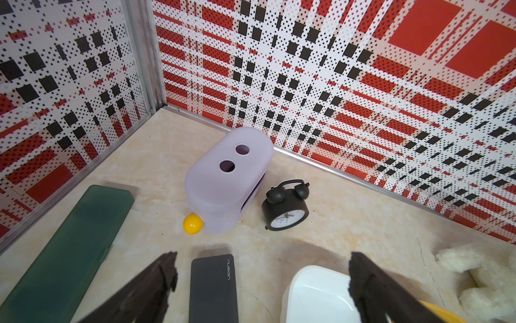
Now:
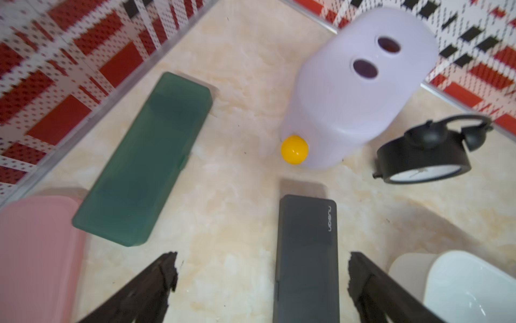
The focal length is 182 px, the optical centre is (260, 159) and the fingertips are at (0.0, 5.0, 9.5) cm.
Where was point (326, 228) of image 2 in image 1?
[226, 277]
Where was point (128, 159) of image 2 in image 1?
[47, 265]
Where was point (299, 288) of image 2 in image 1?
out of view
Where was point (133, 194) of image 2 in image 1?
[49, 297]
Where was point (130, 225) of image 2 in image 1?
out of view
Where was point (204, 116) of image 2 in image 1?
[125, 212]
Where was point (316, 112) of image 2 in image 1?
[197, 198]
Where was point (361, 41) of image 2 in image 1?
[225, 150]
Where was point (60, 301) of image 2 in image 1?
out of view
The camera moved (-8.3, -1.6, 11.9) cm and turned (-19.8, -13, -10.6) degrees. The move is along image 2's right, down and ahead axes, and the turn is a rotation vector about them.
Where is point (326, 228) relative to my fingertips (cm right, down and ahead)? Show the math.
In image 1: (226, 277)
Lens distortion: small
With the camera's turn undone = (226, 277) rotated by (19.8, 13, 10.6) degrees = (257, 197)
Parallax in x = 257 - 326 = -69 px
Pixels from centre = 257 - 260 = -3 px
Depth = (focal length * move right - pixels from centre * move ahead) / parallax = (182 * (-8.3) - (-3) * 11.9) / (-69) = (-1510.6 - (-35.7)) / (-69) = -1474.9 / (-69) = 21.4 cm
Right of the camera ≈ 7.8 cm
Down from the camera ≈ 7.5 cm
From the fingertips = (right, down, depth) - fingertips = (7.8, 7.5, 21.4) - (0.0, 5.0, 9.5) = (7.8, 2.5, 11.9) cm
Would closing now pinch that exact spot? no
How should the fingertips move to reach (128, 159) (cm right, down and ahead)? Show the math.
In image 1: (47, 265)
Lens distortion: small
With the camera's turn undone = (47, 265) rotated by (19.8, 13, 10.6) degrees = (131, 155)
Parallax in y = 155 - 159 = -4 px, too small to triangulate
Estimated depth ≈ 20.4 cm
Right of the camera = (x - centre x) * depth / focal length = (128 - 260) * 20.4 / 182 = -14.8 cm
Down from the camera = (y - centre y) * depth / focal length = (159 - 159) * 20.4 / 182 = 0.0 cm
From the fingertips = (right, down, depth) - fingertips = (-14.8, 0.0, 20.4) - (0.0, 5.0, 9.5) = (-14.8, -5.0, 10.9) cm
Would closing now pinch that exact spot? no
